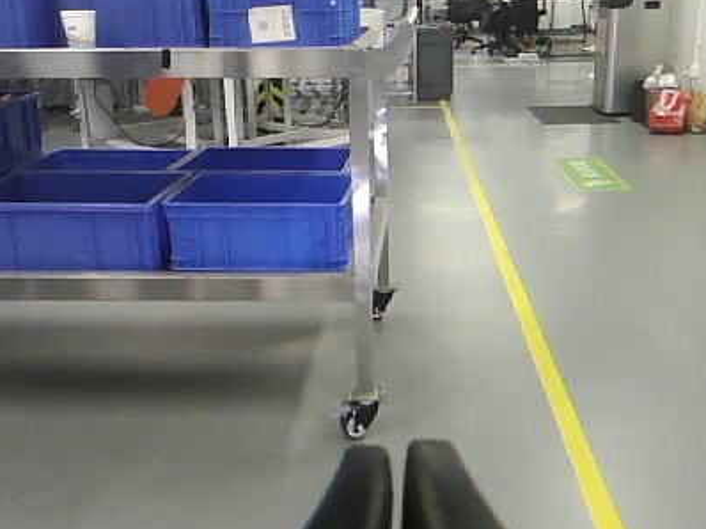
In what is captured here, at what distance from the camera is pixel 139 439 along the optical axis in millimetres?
2005

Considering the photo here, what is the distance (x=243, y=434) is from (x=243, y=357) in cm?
40.5

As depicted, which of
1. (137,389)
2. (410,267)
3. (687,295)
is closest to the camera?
(137,389)

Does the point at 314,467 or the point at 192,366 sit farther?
the point at 192,366

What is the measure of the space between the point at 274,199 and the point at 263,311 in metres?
0.626

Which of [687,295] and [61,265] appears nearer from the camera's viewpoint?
[61,265]

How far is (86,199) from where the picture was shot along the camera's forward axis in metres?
2.210

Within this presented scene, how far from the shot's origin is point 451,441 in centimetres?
194.7

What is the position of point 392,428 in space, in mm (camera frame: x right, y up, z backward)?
(94, -379, -2005)

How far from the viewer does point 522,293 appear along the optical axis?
2.811 meters

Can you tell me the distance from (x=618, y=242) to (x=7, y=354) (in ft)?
7.131

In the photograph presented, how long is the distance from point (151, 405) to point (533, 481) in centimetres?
94.0

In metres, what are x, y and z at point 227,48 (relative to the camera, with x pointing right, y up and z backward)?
(-0.246, 0.429, -1.772)

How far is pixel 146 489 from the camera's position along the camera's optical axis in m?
1.814

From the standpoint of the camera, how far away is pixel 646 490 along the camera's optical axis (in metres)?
1.755

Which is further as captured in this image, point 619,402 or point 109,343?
point 109,343

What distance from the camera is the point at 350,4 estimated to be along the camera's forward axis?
1912 mm

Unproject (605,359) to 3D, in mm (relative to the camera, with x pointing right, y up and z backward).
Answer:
(692, -259, -2346)

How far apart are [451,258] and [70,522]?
5.821 ft

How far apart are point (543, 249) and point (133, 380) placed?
1.651 m

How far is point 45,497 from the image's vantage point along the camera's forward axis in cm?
180.0

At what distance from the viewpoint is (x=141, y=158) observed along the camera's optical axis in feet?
7.906

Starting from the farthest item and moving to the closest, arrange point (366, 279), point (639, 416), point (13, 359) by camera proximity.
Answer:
point (13, 359) > point (639, 416) > point (366, 279)
